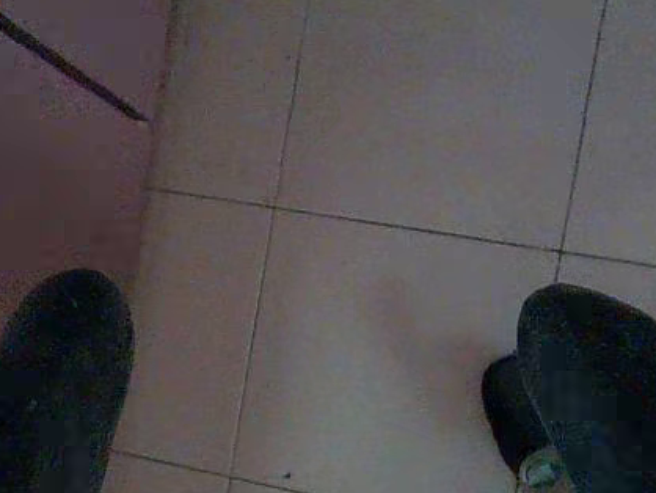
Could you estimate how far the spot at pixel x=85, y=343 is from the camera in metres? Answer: About 0.081 m.
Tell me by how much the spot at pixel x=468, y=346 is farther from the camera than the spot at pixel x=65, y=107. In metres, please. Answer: About 0.155 m.
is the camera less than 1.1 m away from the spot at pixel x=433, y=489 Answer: Yep.
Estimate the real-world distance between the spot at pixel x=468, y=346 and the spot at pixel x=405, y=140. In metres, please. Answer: About 0.223 m.
